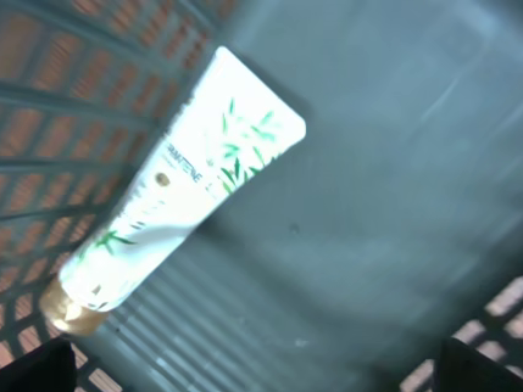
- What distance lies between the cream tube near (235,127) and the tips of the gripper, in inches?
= 6.8
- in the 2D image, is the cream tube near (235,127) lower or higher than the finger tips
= higher
